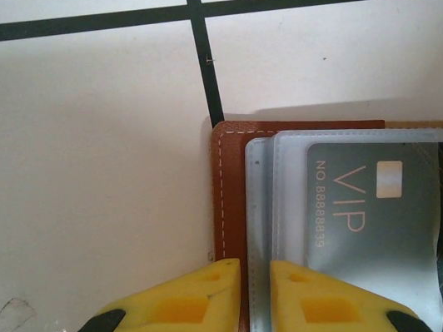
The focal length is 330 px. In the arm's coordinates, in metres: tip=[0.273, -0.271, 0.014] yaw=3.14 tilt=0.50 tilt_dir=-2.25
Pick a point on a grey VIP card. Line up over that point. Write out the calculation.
Grey VIP card: pixel (368, 213)
Going straight down, the gripper lands at: (254, 275)
Error right in the picture ≈ 0.032 m
Error up in the picture ≈ 0.018 m
Picture right, in the arm's axes = (cos(yaw), sin(yaw)) = (cos(3.14), sin(3.14)) = (-1.000, 0.002)
Picture up, in the arm's axes = (-sin(yaw), cos(yaw)) = (-0.002, -1.000)
Move = error right × picture right + error up × picture up = 0.032 × (-1.000, 0.002) + 0.018 × (-0.002, -1.000) = (-0.032, -0.018) m
Goal = tip + move = (0.273, -0.271) + (-0.032, -0.018) = (0.241, -0.289) m
Distance to move = √((-0.032)² + (-0.018)²) = 0.037 m
Lined up before moving (within 0.02 m)? 0.037 ≥ 0.02, so no
